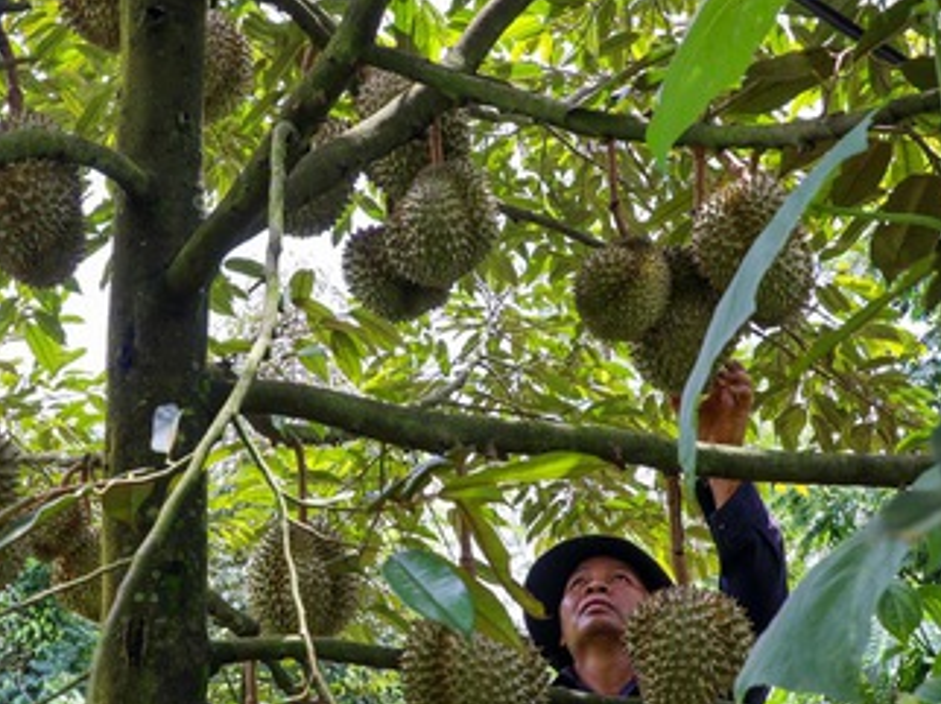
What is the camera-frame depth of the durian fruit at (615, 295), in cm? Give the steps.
Edge pixels: (621, 237), (621, 344)
Actual size parallel to the image plane ~ 12.5 cm
Size in the image = 344 - 237 = 107 px
Focal length ~ 1540 px
Depth = focal length * actual size / size in the image = 1540 * 12.5 / 107 = 179.9 cm
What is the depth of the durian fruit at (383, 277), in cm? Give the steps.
Edge pixels: (349, 236), (427, 314)
Actual size parallel to the image plane ~ 14.7 cm
Size in the image = sqrt((427 - 349)**2 + (314 - 236)**2) = 110 px
Depth = focal length * actual size / size in the image = 1540 * 14.7 / 110 = 205.8 cm
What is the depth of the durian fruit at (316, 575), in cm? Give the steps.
Edge pixels: (295, 522), (295, 634)
Actual size parallel to the image plane ~ 14.1 cm
Size in the image = 634 - 522 = 112 px
Depth = focal length * actual size / size in the image = 1540 * 14.1 / 112 = 193.9 cm
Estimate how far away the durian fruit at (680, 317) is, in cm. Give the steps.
Edge pixels: (696, 263), (651, 387)
Actual size parallel to the image plane ~ 15.9 cm
Size in the image = sqrt((696 - 651)**2 + (387 - 263)**2) = 132 px
Depth = focal length * actual size / size in the image = 1540 * 15.9 / 132 = 185.5 cm
